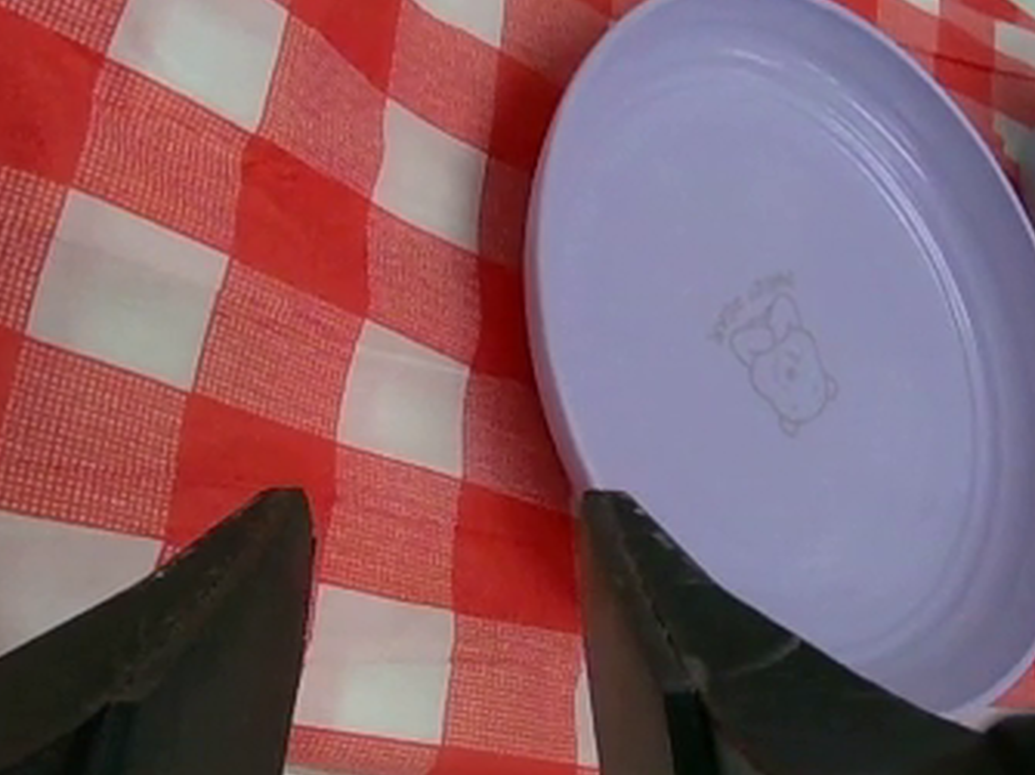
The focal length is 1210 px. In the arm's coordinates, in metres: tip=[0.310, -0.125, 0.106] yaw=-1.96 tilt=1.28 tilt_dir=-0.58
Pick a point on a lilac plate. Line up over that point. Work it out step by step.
Lilac plate: at (811, 335)
Spot straight below the gripper: (200, 617)
Error right in the picture ≈ 0.164 m
Error up in the picture ≈ 0.088 m
Picture right, in the arm's axes = (cos(yaw), sin(yaw)) = (cos(-1.96), sin(-1.96)) = (-0.379, -0.925)
Picture up, in the arm's axes = (-sin(yaw), cos(yaw)) = (0.925, -0.379)
Move = error right * picture right + error up * picture up = 0.164 * (-0.379, -0.925) + 0.088 * (0.925, -0.379) = (0.019, -0.185) m
Target = tip + move = (0.310, -0.125) + (0.019, -0.185) = (0.329, -0.310) m
Length of the move = sqrt(0.019^2 + (-0.185)^2) = 0.186 m
Lined up already (within 0.02 m)? 0.186 >= 0.02, so no
